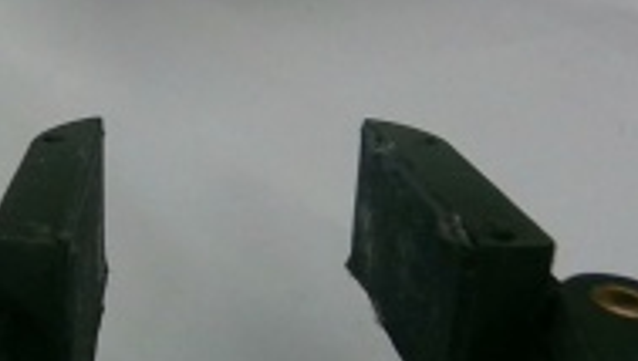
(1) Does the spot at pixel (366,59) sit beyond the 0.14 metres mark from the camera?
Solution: yes
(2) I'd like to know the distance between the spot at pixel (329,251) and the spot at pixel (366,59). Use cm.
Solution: Somewhere around 6.2 centimetres.
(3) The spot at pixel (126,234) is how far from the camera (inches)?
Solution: Maybe 6.5 inches.
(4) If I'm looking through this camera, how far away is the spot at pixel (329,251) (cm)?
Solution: Depth: 17.2 centimetres.
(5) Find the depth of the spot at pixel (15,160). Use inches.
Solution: It's about 6.6 inches away.
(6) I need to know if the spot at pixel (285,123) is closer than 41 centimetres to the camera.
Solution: yes
